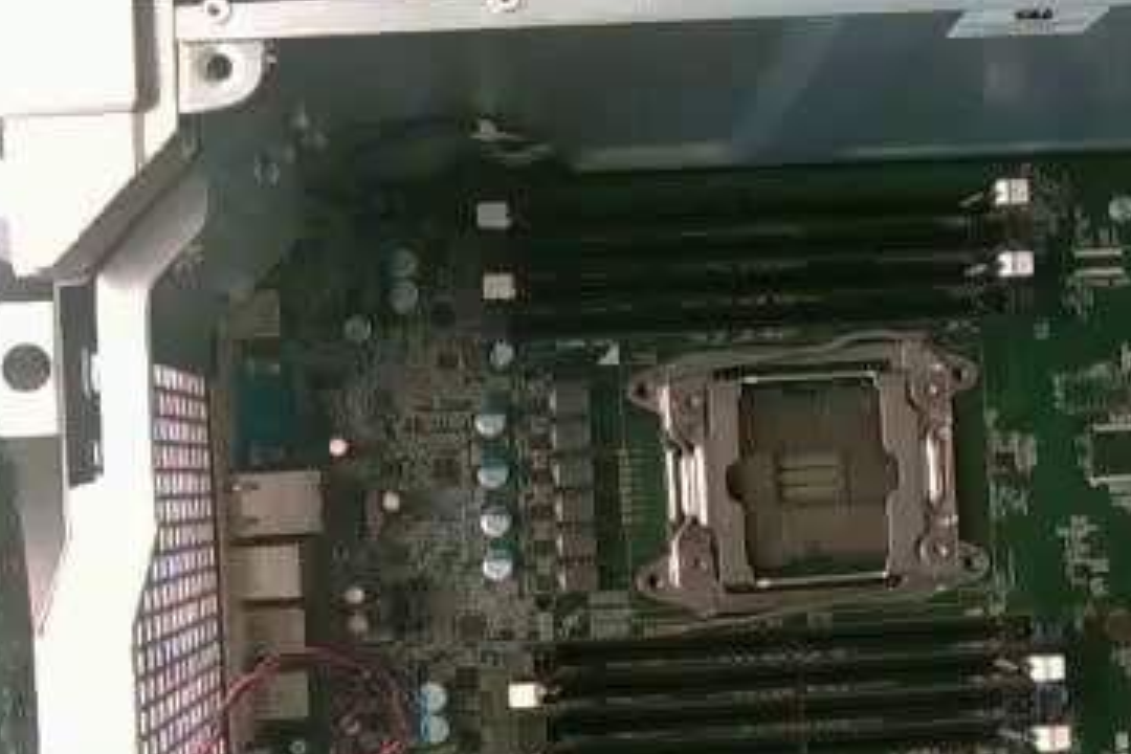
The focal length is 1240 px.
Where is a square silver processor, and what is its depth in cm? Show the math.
Pixel: (808, 453)
Opposite edges: (671, 487), (952, 461)
Apparent size = √((952 - 671)² + (487 - 461)²) = 282 px
Actual size ≈ 8.2 cm
Depth = focal length × actual size / apparent size = 1240 × 8.2 / 282 = 36.1 cm
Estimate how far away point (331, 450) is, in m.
0.36
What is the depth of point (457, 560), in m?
0.36
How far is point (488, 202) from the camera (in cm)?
35.0
